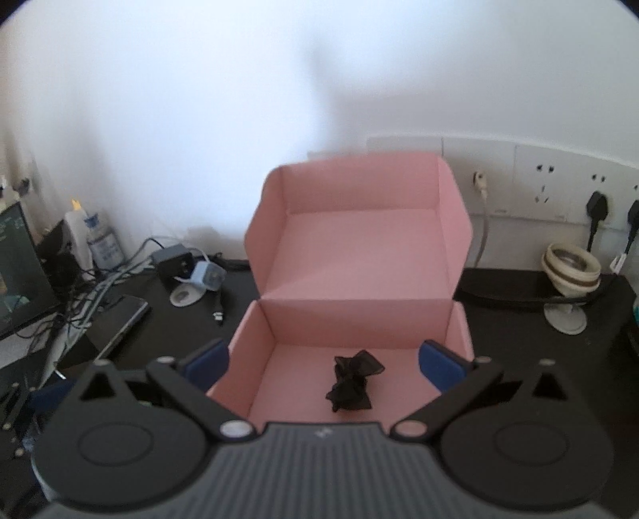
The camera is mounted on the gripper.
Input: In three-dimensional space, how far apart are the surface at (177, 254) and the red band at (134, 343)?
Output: This photo doesn't show any red band.
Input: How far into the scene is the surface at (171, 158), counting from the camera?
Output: 392 millimetres
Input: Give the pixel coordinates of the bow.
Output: (354, 383)
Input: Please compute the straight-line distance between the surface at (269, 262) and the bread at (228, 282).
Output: I don't see the bread anywhere in the frame.
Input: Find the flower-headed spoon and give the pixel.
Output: This photo doesn't show any flower-headed spoon.
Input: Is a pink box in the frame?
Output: yes
